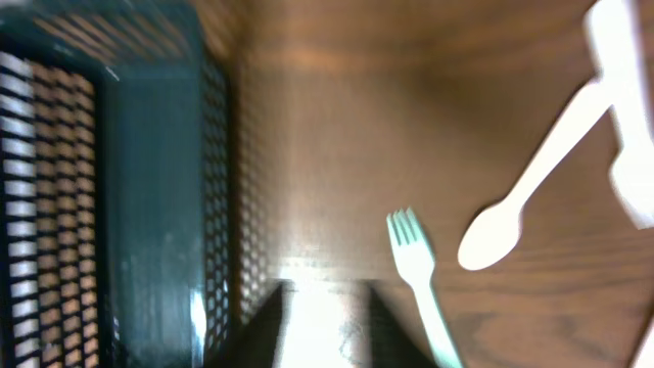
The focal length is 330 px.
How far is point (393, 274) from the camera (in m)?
0.250
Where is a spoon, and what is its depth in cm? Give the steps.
Position in the image: (492, 236)
Edges: (466, 268), (606, 94)
Apparent size = √((606 − 466)² + (268 − 94)²) = 223 px
Physical size ≈ 15.7 cm
Depth = focal length × physical size / apparent size = 330 × 15.7 / 223 = 23.2 cm
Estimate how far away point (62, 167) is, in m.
0.240
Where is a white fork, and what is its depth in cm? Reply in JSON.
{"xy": [410, 244], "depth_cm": 24.7}
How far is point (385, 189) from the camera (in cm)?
24.7
